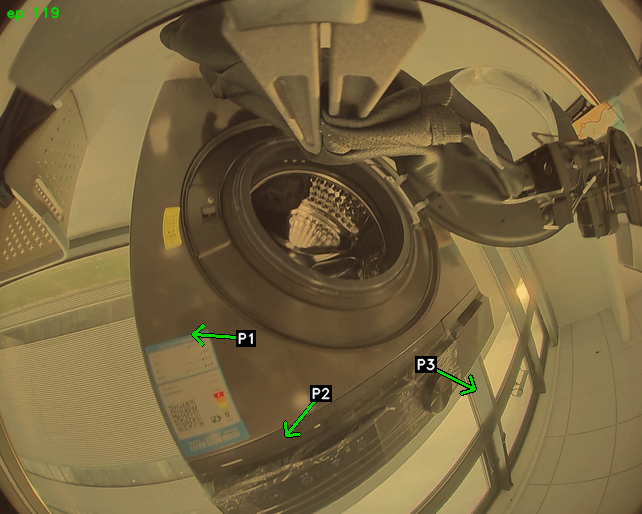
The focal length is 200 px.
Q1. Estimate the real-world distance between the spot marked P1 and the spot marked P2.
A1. 13.2 cm

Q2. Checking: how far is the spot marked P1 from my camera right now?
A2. 16.3 cm

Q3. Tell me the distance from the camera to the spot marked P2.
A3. 14.9 cm

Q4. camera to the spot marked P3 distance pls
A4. 102.3 cm

